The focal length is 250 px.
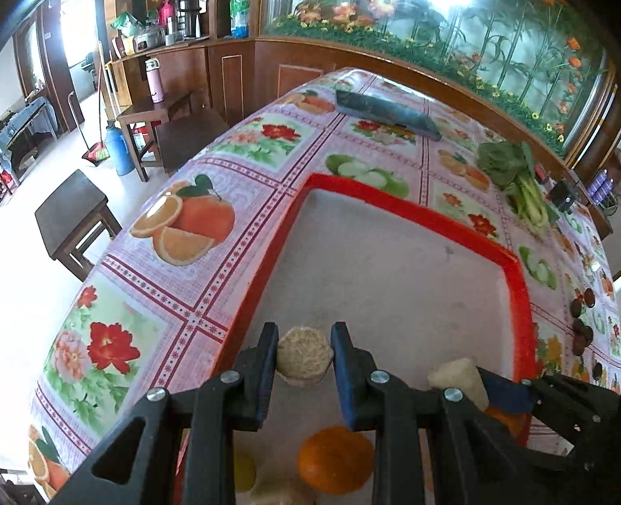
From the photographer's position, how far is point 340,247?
0.17 m

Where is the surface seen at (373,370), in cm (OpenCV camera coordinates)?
(2.3, 4.3, 8.1)

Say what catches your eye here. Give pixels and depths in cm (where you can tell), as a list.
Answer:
- phone (387,112): 30.7 cm
- red tray (519,283)

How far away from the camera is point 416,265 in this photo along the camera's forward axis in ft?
0.57

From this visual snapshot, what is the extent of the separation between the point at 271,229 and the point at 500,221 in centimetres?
26.4

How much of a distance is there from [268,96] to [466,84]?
1.01 m

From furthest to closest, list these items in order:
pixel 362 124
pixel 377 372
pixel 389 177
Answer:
pixel 362 124 > pixel 389 177 > pixel 377 372

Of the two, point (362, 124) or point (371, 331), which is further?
point (362, 124)

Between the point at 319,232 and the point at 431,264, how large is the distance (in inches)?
3.59

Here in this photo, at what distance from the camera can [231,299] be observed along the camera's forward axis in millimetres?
140

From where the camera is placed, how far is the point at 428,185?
0.780 feet

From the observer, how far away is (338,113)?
29.5 centimetres

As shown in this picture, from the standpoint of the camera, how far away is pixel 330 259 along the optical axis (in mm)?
165

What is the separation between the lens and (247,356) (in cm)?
8.9

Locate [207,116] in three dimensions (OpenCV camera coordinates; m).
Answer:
(-0.407, -0.555, 0.826)

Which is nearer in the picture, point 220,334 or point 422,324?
point 220,334

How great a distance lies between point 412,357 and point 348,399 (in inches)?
3.33

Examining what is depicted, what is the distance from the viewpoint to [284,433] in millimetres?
103
